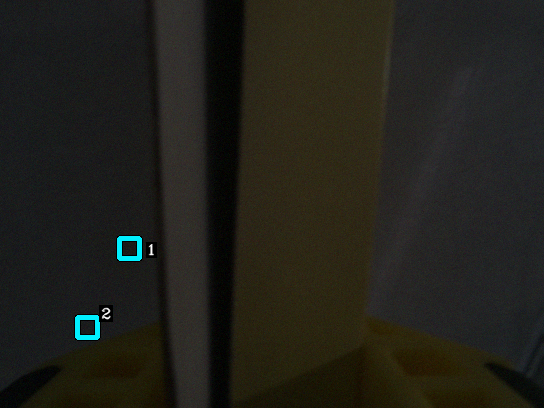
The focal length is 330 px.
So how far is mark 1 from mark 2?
About 0.062 m
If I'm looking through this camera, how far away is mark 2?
About 0.213 m
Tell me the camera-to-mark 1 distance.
About 0.205 m
